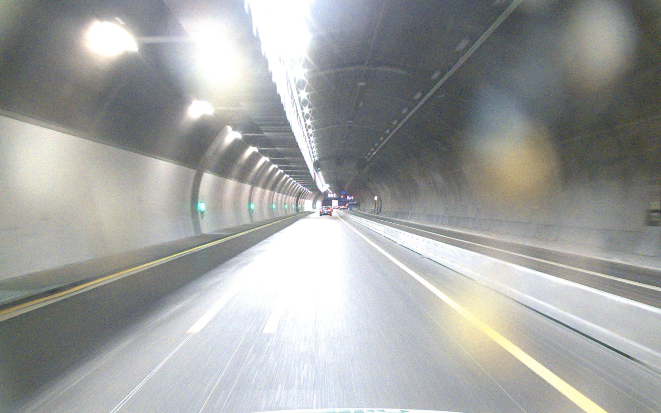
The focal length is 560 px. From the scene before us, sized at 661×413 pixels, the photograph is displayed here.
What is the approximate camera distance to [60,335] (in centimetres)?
669

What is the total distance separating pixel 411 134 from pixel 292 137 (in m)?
15.7

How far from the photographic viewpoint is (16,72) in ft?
33.0

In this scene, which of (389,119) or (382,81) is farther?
(389,119)

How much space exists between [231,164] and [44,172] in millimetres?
21187

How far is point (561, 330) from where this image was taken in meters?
6.99

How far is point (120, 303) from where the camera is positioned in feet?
29.1

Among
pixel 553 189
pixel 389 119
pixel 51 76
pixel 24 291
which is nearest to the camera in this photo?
pixel 24 291

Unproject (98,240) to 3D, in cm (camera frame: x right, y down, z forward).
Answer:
(-653, 98, 1531)

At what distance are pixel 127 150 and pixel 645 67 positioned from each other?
599 inches

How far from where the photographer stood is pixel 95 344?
6233mm

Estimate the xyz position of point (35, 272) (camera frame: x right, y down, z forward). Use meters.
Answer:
(-6.31, 1.39, 11.68)

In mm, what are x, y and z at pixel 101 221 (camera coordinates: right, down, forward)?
(-6599, 483, 15606)

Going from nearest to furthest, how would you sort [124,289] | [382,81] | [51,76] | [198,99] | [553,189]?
[124,289] → [51,76] → [198,99] → [553,189] → [382,81]

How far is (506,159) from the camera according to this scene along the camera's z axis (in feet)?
99.3

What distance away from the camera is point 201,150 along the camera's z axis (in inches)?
996

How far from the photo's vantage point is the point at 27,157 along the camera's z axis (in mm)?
11594

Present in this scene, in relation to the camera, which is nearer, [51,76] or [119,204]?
[51,76]

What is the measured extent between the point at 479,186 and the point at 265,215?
27.2 metres

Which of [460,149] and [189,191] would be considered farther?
[460,149]

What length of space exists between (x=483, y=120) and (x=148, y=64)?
19123 millimetres

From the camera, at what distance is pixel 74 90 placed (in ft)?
40.5

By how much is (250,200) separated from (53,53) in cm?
3695
